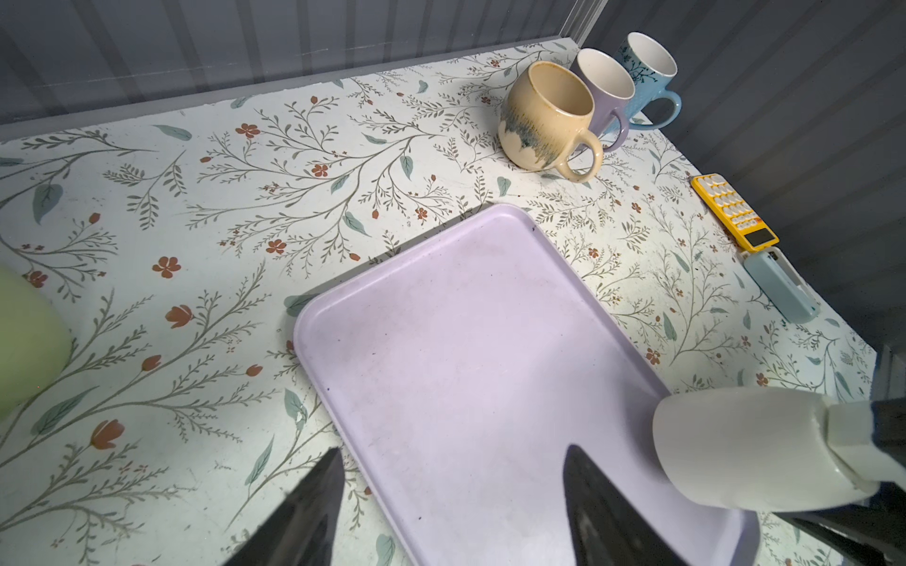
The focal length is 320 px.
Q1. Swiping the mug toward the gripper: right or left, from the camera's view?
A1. left

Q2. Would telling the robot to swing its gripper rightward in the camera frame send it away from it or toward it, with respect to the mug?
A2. toward it

